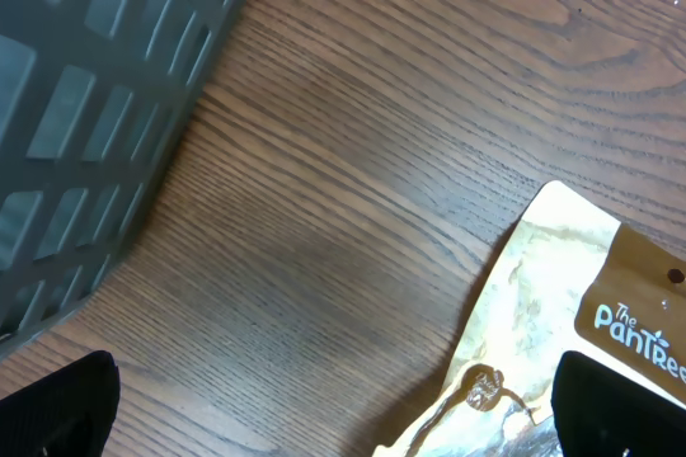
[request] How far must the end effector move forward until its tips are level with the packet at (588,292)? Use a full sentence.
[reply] Along the tool axis, the packet at (588,292) sits beyond the tool tip by 0.096 m.
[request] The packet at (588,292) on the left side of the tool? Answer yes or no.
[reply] no
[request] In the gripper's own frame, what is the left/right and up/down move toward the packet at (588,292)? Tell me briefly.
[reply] Move 0.128 m to the right and 0.044 m down.
